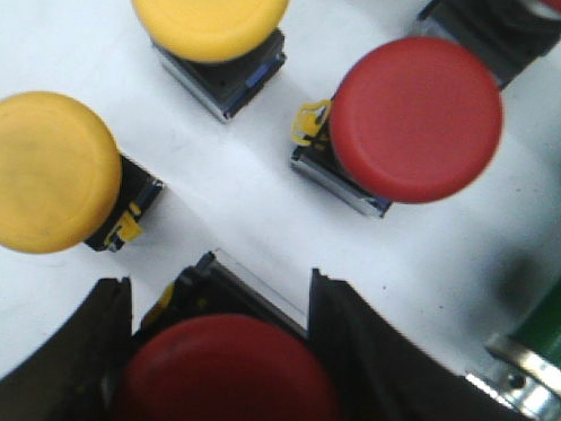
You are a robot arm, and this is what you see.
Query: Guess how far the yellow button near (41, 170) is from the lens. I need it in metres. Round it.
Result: Roughly 0.13 m
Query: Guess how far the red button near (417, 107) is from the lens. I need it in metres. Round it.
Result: Roughly 0.13 m
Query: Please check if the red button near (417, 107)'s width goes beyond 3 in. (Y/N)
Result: N
